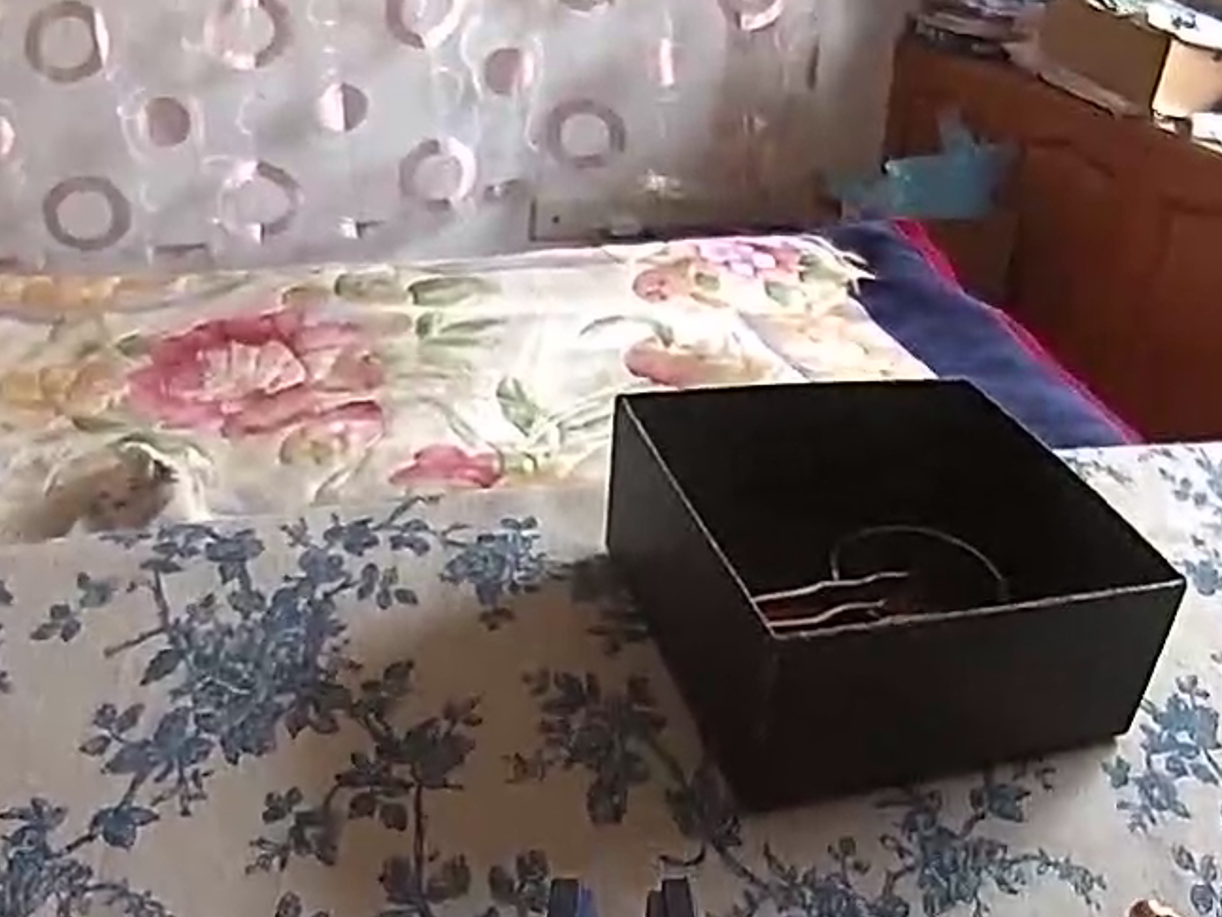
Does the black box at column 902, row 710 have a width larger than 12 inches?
No

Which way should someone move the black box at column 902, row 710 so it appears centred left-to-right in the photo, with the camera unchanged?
Left

